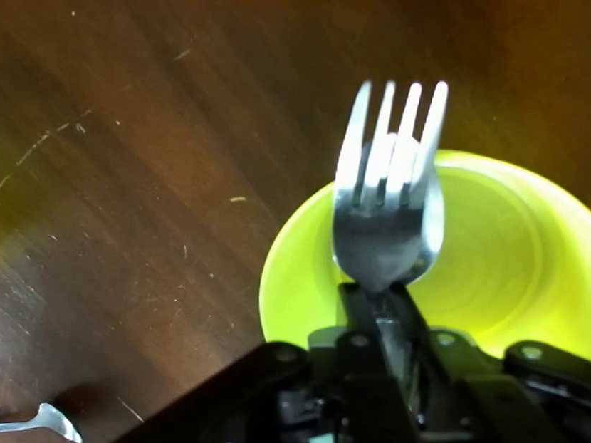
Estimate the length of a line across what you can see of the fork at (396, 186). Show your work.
Physical span ≈ 3.3 cm
Edge pixels: (333, 184), (440, 188)
Span in the image = √((440 - 333)² + (188 - 184)²) = 107 px
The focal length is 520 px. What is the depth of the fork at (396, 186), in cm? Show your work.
Distance from the camera = focal length × physical span / span in the image = 520 × 3.3 / 107 = 16.0 cm
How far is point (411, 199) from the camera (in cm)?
15.7
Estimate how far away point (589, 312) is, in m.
0.18
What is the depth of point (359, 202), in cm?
15.9
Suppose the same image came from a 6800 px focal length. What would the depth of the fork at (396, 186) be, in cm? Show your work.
Distance from the camera = focal length × physical span / span in the image = 6800 × 3.3 / 107 = 209.7 cm
